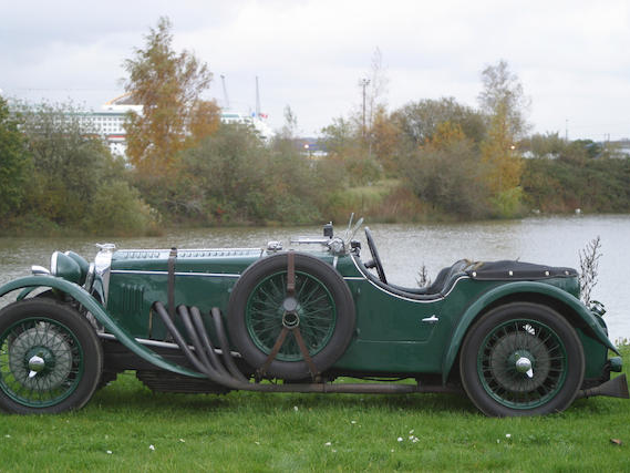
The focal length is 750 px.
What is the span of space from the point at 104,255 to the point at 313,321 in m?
1.55

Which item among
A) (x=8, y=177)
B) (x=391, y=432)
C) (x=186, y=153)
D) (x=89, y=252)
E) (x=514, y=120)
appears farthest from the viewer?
(x=514, y=120)

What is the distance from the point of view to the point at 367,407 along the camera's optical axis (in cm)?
523

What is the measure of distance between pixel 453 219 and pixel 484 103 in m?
20.1

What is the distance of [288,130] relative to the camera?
44.9 m

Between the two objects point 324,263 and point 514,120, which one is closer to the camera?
point 324,263

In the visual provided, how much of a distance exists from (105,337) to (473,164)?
3624cm

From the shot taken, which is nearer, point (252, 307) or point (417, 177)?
point (252, 307)

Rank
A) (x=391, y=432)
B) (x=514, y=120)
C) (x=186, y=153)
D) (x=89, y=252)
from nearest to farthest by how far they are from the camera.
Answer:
(x=391, y=432) < (x=89, y=252) < (x=186, y=153) < (x=514, y=120)

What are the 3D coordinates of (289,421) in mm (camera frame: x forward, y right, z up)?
(4771, -161, -1169)

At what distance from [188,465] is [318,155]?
39.4 meters

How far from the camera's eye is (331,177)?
122 feet

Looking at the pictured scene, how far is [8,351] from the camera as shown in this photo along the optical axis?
499cm

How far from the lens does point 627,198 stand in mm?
48246

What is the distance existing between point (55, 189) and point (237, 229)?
7.51m

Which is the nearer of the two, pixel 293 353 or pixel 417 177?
pixel 293 353

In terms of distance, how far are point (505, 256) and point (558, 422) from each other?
57.2 feet

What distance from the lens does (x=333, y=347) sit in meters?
4.88

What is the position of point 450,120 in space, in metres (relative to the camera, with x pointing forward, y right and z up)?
(52.57, 9.37, 8.07)

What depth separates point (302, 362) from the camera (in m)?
4.93

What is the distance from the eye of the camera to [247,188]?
35132 millimetres

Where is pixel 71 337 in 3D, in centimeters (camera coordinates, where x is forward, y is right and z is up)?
(496, -161, -67)

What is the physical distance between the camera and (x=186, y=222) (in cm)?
3374
